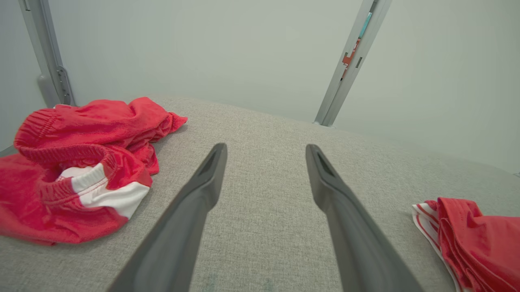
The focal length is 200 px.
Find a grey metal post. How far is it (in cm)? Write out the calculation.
Pixel: (352, 61)
Edges: (341, 56), (362, 65)
Span in pixels = √((362 - 341)² + (65 - 56)²) = 23 px
Actual span ≈ 7.7 cm
Depth = focal length · actual span / span in pixels = 200 · 7.7 / 23 = 67.0 cm
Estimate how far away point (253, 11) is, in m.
0.58
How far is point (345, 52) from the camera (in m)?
0.63
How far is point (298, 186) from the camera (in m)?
0.26
